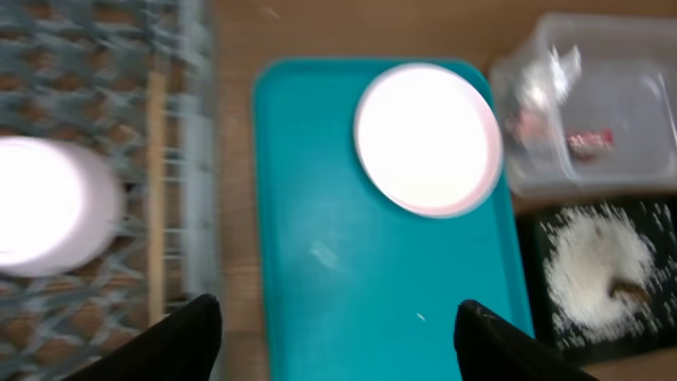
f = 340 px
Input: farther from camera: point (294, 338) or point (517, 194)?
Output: Point (517, 194) is the farther one.
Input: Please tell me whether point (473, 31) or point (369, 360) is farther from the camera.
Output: The farther one is point (473, 31).
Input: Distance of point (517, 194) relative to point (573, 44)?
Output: Roughly 7.5 inches in a straight line.
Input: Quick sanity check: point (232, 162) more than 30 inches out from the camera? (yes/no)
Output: no
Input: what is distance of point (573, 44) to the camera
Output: That's 16.3 inches.
